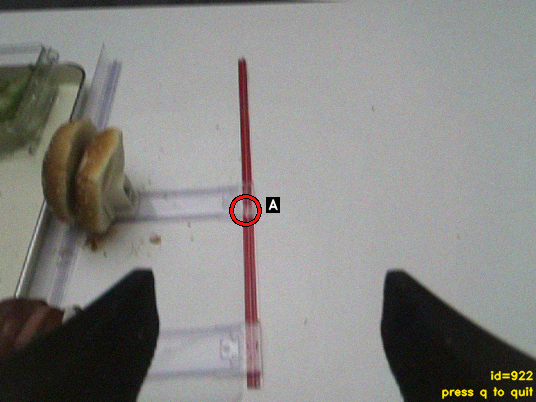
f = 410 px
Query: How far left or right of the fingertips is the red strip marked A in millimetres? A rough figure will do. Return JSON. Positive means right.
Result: {"right_mm": -23}
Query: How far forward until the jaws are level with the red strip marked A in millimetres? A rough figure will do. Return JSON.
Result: {"answer_mm": 266}
